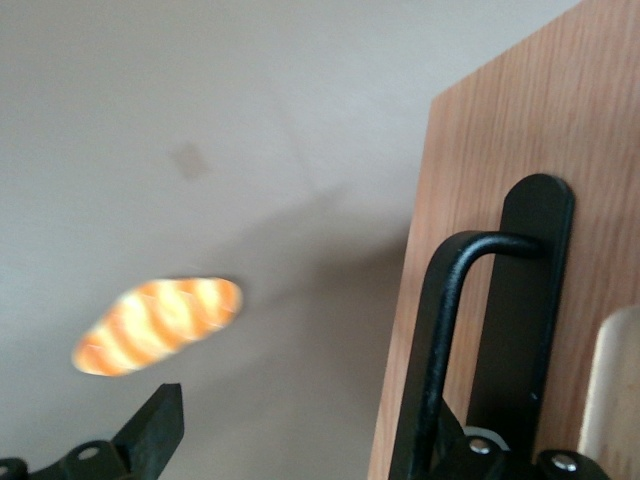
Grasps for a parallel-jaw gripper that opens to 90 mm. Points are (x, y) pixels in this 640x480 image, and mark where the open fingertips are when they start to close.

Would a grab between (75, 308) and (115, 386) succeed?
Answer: No

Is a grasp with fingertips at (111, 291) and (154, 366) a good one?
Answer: Yes

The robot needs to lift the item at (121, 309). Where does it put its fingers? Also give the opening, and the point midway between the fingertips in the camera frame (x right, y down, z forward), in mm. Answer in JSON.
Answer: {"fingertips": [[136, 273], [184, 355]], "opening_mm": 83, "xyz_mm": [-140, 60, 334]}

